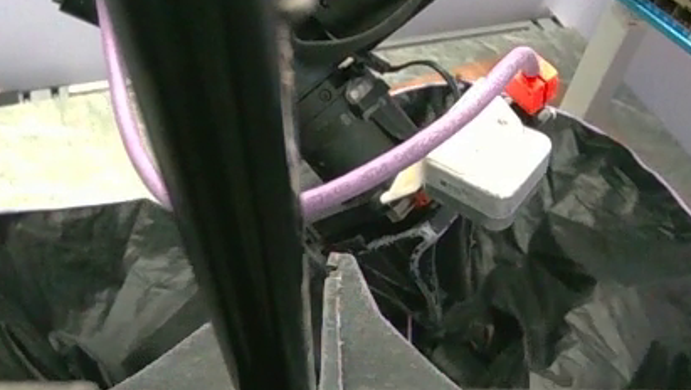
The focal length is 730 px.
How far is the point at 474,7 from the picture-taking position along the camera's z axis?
0.941m

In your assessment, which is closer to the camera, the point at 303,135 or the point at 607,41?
the point at 303,135

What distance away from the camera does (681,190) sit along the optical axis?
752mm

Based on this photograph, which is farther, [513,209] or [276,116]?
[513,209]

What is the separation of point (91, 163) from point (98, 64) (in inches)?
6.59

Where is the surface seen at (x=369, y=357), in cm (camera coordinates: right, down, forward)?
(0.3, 2.0, 8.9)

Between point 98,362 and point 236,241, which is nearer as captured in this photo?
point 236,241

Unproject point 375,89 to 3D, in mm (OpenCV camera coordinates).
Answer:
(15, -52, 360)

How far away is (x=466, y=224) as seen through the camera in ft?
1.361

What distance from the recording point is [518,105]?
1.021 feet

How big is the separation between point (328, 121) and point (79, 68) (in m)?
0.558

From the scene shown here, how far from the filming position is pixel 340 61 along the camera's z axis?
1.135 feet

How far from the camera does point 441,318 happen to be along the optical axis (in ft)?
1.451

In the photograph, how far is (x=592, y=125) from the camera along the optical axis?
2.164 ft

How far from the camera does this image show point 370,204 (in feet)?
1.130

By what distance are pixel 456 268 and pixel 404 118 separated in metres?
0.114

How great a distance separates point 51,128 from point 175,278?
1.079 feet

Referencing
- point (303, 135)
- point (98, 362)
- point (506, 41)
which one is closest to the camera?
point (303, 135)

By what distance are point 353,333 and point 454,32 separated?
88.0 centimetres

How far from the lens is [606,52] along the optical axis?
602mm

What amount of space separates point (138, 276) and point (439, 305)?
0.668ft

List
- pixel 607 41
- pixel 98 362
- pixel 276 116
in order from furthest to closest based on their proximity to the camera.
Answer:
pixel 607 41 → pixel 98 362 → pixel 276 116

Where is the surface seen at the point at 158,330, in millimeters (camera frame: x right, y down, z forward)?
(-123, 89, 480)
